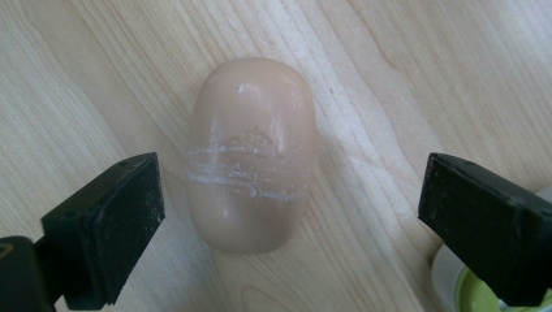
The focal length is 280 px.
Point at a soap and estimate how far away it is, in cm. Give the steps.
Position in the image: (254, 128)
Endpoints: (251, 59), (251, 252)
Apparent size = 252 − 59 = 193 px
Actual size ≈ 8.9 cm
Distance from the camera = focal length × actual size / apparent size = 280 × 8.9 / 193 = 12.9 cm
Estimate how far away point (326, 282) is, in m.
0.154
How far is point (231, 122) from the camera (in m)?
0.120
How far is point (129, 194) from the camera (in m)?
0.073
